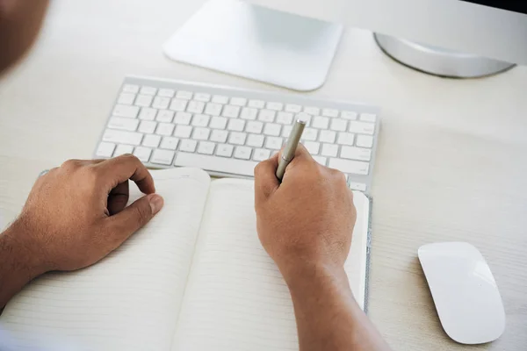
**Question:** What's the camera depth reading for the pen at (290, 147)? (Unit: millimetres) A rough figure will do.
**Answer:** 632 millimeters

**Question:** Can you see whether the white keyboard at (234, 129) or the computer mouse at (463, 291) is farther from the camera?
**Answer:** The white keyboard

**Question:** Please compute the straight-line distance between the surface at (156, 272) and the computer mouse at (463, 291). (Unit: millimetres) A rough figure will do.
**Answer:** 269 millimeters

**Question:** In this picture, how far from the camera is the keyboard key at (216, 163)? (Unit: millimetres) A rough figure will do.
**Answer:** 714 millimeters

